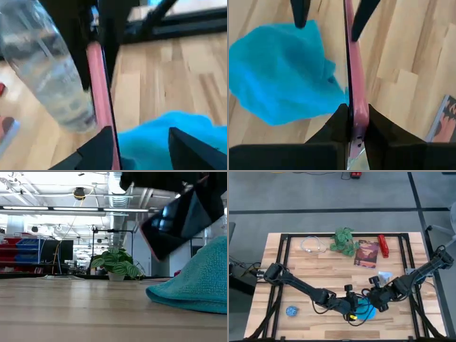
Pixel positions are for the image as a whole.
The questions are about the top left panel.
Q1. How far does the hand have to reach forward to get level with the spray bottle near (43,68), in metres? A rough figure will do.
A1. About 0.11m along the axis.

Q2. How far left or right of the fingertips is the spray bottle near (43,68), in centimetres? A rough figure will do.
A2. Maybe 10cm left.

